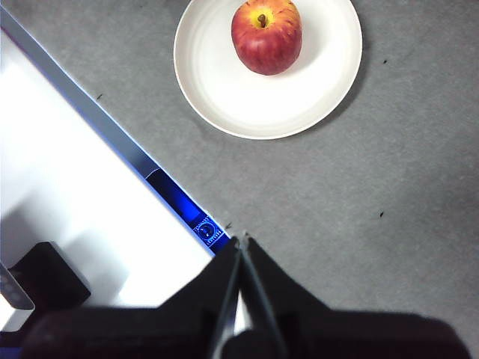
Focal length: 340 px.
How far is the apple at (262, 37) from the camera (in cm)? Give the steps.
True size ≈ 6.7 cm
Edges: (232, 37), (301, 37)
Size in the image = 301 − 232 = 69 px
Depth = focal length × true size ÷ size in the image = 340 × 6.7 ÷ 69 = 33.0 cm
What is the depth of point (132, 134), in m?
0.391
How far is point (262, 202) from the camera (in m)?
0.367
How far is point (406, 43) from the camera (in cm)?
36.5
